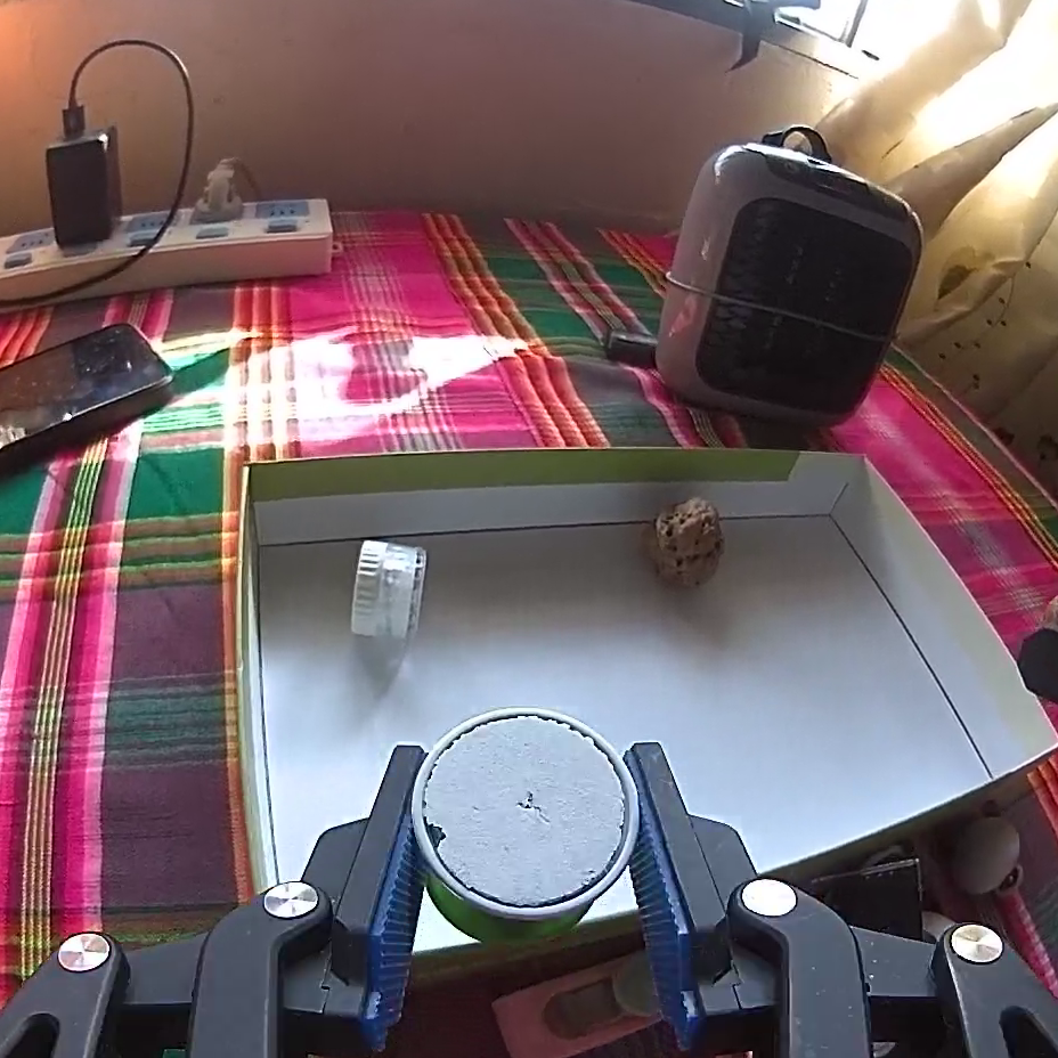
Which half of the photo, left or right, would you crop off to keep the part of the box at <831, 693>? left
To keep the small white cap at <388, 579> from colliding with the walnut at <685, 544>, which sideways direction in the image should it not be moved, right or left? right
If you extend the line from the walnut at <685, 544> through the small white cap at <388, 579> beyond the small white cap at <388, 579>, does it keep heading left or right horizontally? left
